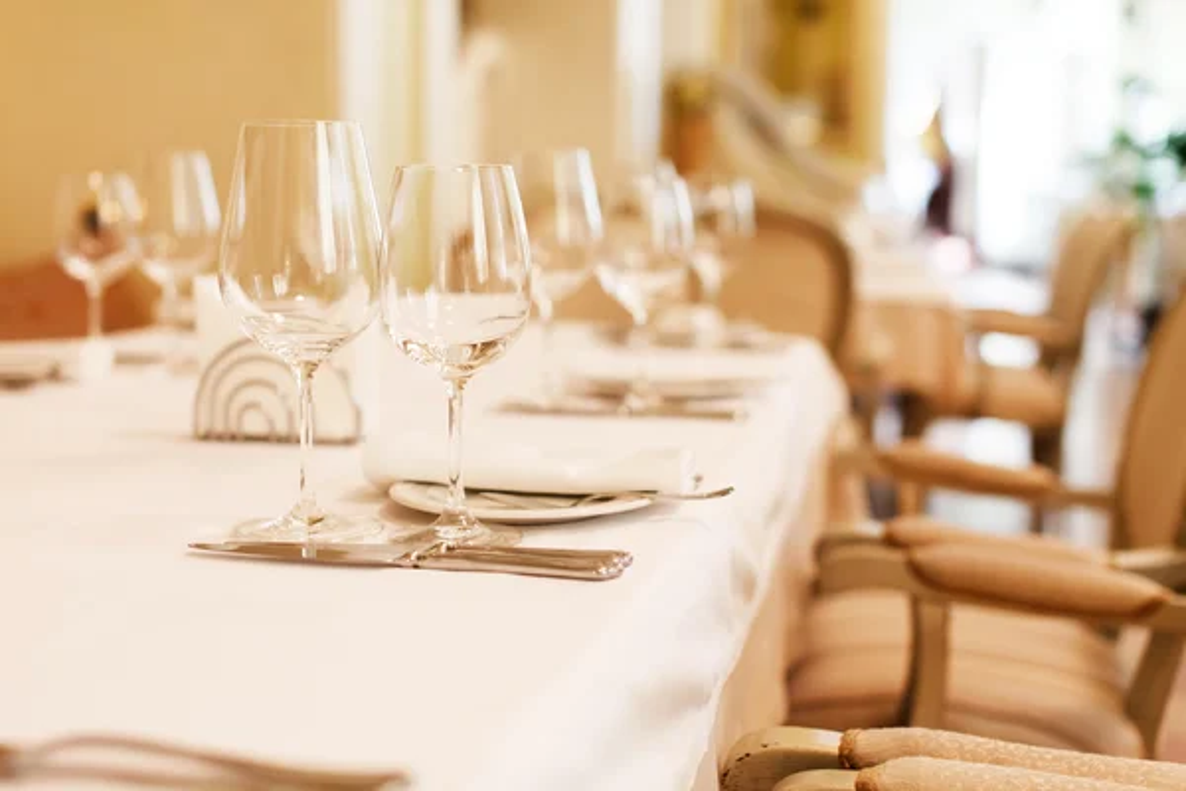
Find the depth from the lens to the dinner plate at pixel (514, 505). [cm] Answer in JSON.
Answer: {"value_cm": 130.8}
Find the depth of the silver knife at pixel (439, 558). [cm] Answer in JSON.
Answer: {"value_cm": 119.3}
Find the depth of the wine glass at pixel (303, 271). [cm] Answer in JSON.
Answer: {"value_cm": 121.3}
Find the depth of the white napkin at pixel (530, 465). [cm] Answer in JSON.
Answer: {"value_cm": 132.6}
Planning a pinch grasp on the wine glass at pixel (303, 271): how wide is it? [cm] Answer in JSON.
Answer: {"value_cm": 8.4}
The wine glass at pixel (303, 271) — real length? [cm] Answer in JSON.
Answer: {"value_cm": 22.4}
